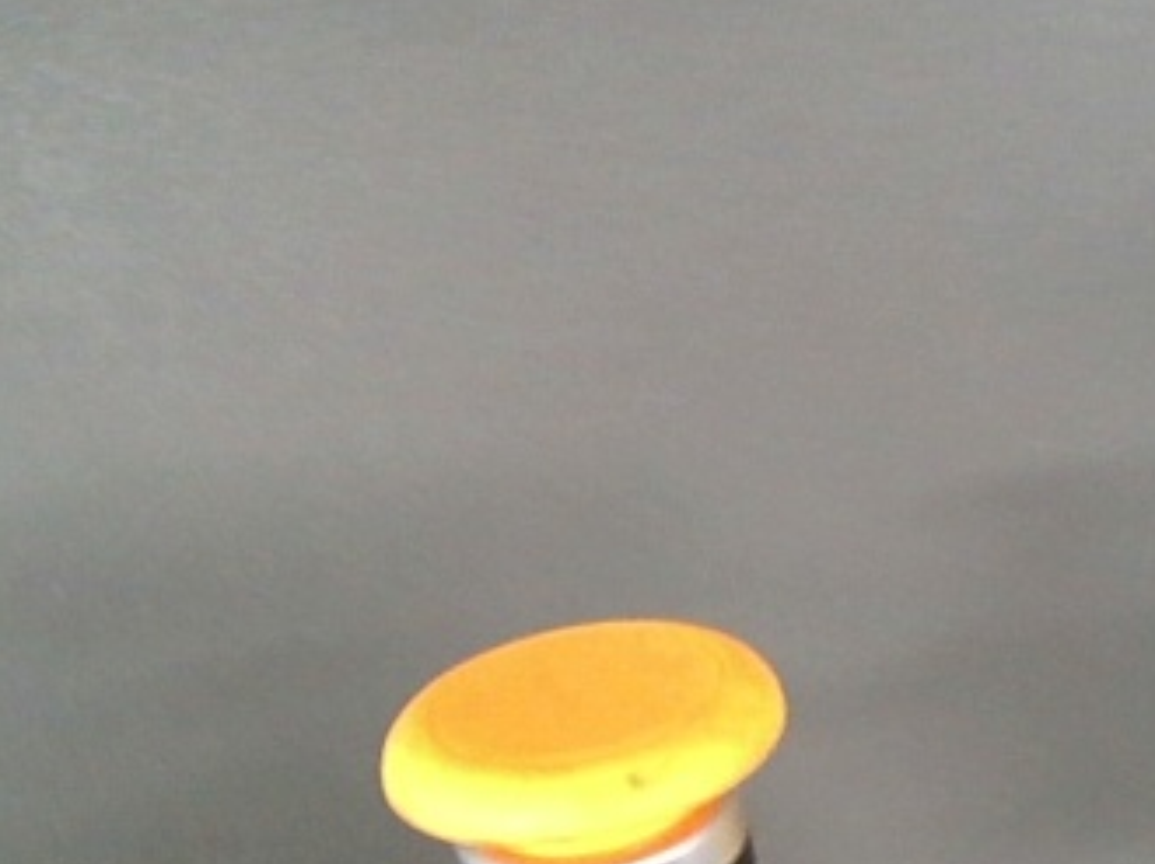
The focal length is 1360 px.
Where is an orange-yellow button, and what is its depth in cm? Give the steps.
Pixel: (568, 743)
Opposite edges: (382, 780), (786, 713)
Span in pixels = sqrt((786 - 382)**2 + (780 - 713)**2) = 410 px
True span ~ 4.0 cm
Depth = focal length * true span / span in pixels = 1360 * 4.0 / 410 = 13.3 cm
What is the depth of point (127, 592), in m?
0.283
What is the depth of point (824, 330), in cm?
26.8
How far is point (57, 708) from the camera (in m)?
0.290
